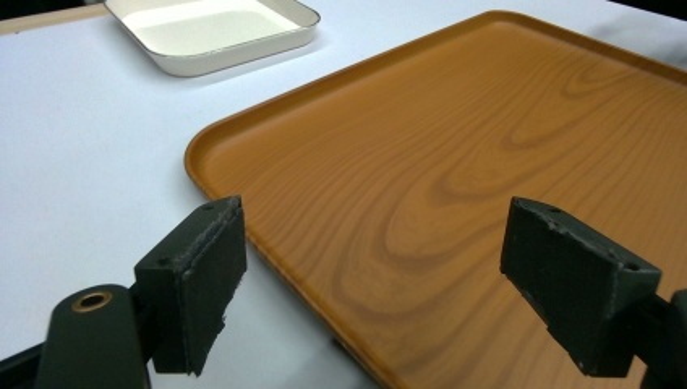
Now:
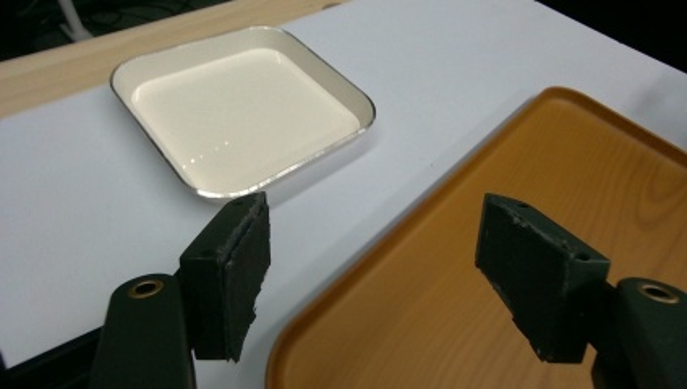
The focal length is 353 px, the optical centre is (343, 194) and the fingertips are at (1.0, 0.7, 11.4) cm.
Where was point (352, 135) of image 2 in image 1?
[294, 29]
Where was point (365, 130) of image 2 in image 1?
[307, 28]
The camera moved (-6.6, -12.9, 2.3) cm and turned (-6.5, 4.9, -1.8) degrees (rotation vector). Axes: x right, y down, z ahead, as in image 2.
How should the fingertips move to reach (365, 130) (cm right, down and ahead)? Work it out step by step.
Same point in image 1: (307, 28)
Lens distortion: small
With the camera's turn undone = (307, 28) rotated by (6.5, -4.9, 1.8) degrees = (279, -28)
Parallax in y = -28 - 130 = -158 px
Pixels from centre = -28 - 194 = -222 px
Depth = (focal length * move down - pixels from centre * move ahead) / parallax = (353 * (-12.9) - (-222) * 2.3) / (-158) = (-4553.7 - (-510.6)) / (-158) = -4043.1 / (-158) = 25.6 cm
Right of the camera = (x - centre x) * depth / focal length = (365 - 343) * 25.6 / 353 = 1.6 cm
Down from the camera = (y - centre y) * depth / focal length = (130 - 194) * 25.6 / 353 = -4.6 cm
Offset = (right, down, depth) - fingertips = (1.6, -4.6, 25.6) - (1.0, 0.7, 11.4) = (0.6, -5.3, 14.2) cm
Would closing now pinch that exact spot? no
